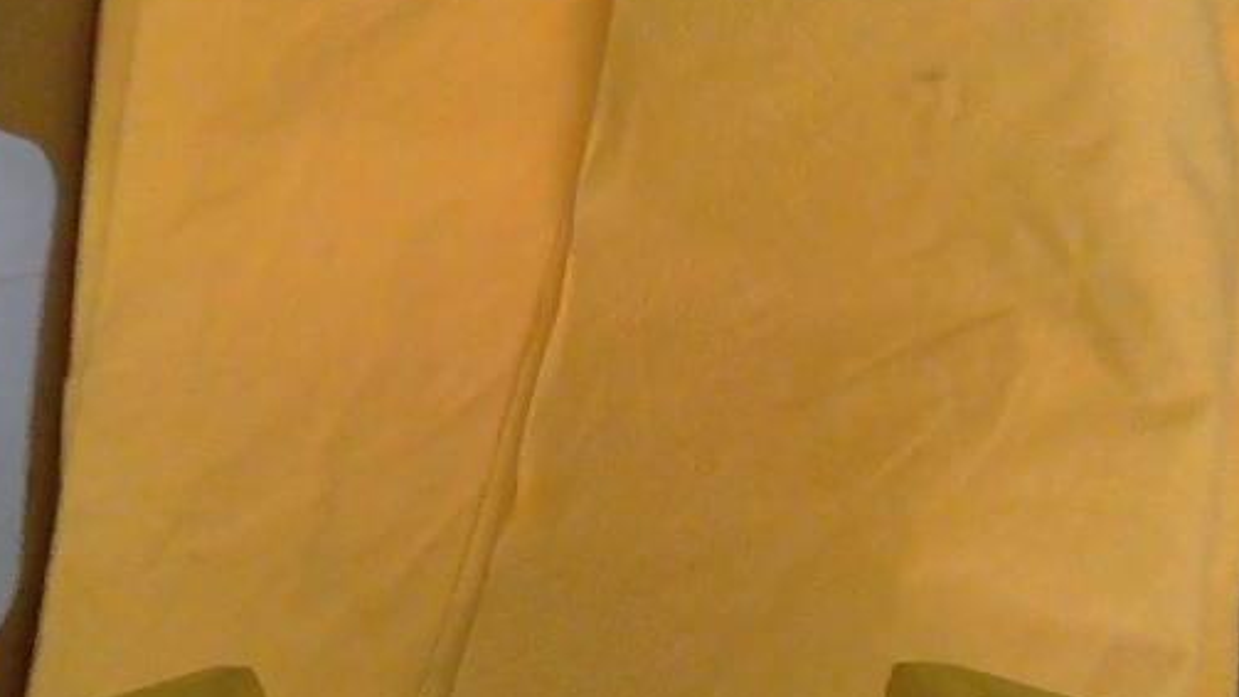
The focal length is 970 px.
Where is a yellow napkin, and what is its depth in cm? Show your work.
Position in the image: (328, 195)
Edge pixels: (80, 332), (525, 383)
Span in the image = sqrt((525 - 80)^2 + (383 - 332)^2) = 448 px
Actual span: about 7.3 cm
Distance from the camera = focal length * actual span / span in the image = 970 * 7.3 / 448 = 15.8 cm
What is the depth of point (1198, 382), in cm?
13.9
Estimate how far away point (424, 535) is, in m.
0.159
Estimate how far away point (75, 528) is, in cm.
15.6
